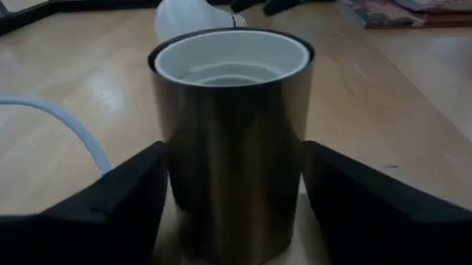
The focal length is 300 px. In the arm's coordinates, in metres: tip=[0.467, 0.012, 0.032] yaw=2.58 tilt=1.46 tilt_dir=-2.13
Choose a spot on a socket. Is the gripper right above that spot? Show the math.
Socket: at (232, 132)
Where the gripper would land: (237, 154)
Offset right in the picture ≈ -0.003 m
Offset up in the picture ≈ -0.024 m (as if seen from straight overhead; perspective puts the point's pixel above the landing spot)
Picture right, in the arm's axes = (cos(yaw), sin(yaw)) = (cos(2.58), sin(2.58)) = (-0.846, 0.533)
Picture up, in the arm's axes = (-sin(yaw), cos(yaw)) = (-0.533, -0.846)
Move = offset right · picture right + offset up · picture up = -0.003 · (-0.846, 0.533) + (-0.024) · (-0.533, -0.846) = (0.015, 0.019) m
New position = tip + move = (0.467, 0.012) + (0.015, 0.019) = (0.482, 0.031) m
Distance to move = √(0.015² + 0.019²) = 0.024 m
Lined up (within 0.02 m)? 0.024 ≥ 0.02, so no
